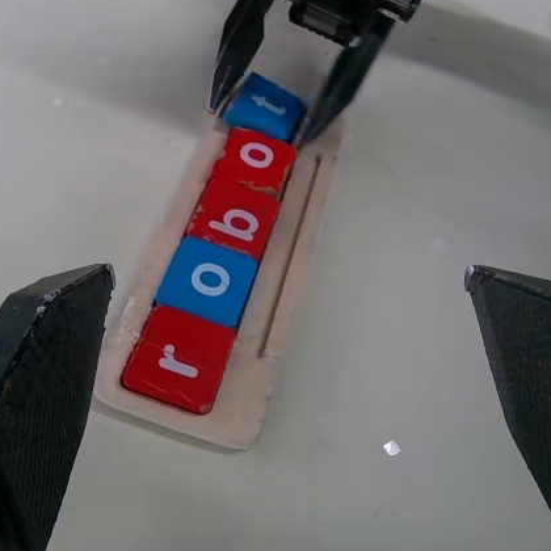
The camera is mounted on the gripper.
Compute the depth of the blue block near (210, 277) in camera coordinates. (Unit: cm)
19.7 cm.

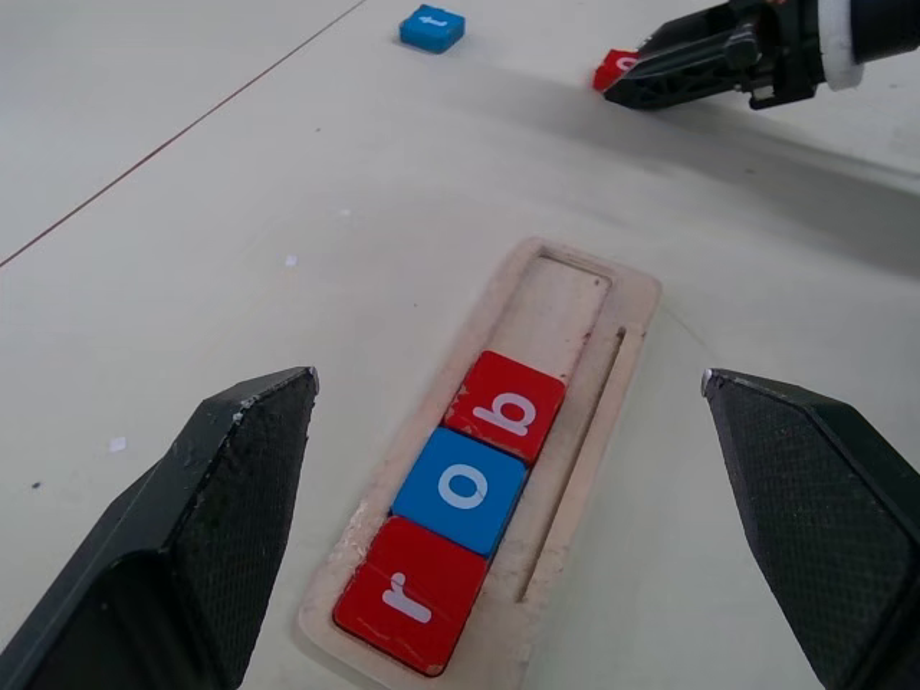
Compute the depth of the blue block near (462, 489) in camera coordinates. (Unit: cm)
16.5 cm.

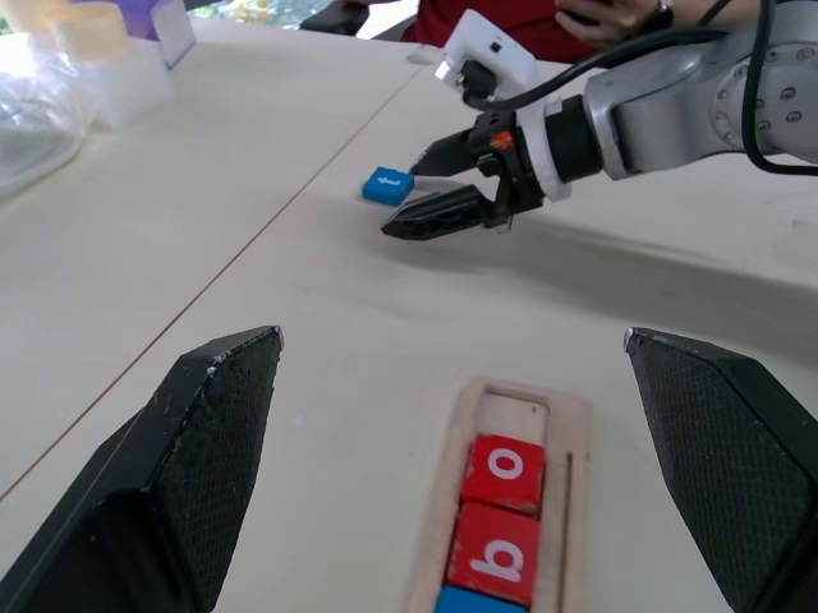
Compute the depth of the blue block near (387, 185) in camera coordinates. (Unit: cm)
36.6 cm.

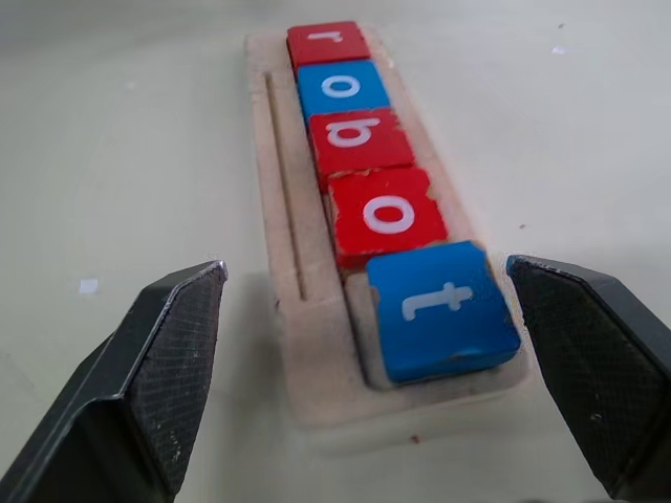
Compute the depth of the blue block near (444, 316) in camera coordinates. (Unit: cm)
9.4 cm.

